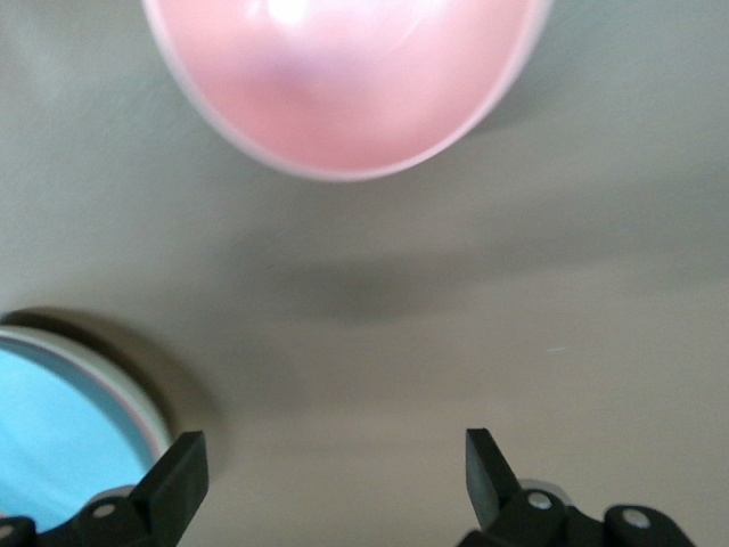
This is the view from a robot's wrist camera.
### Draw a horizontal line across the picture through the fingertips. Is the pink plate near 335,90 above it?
yes

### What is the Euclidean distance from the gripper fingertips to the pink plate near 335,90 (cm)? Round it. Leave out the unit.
15

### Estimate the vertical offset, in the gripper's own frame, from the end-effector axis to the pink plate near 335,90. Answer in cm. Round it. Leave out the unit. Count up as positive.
14

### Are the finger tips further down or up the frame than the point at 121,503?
up

